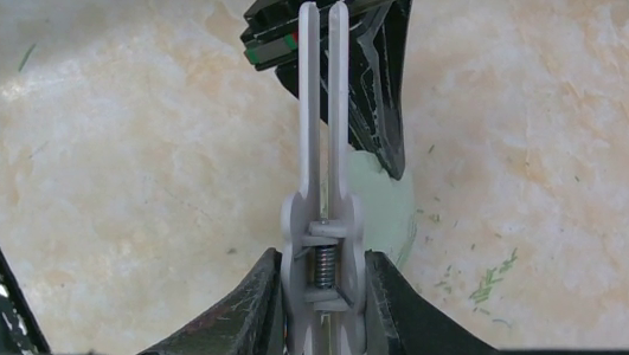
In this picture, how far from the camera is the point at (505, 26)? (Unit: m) 0.496
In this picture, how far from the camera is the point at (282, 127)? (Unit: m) 0.463
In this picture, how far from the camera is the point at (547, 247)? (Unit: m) 0.485
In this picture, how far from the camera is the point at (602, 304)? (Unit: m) 0.488
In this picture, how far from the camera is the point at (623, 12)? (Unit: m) 0.513
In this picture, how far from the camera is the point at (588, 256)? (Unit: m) 0.490
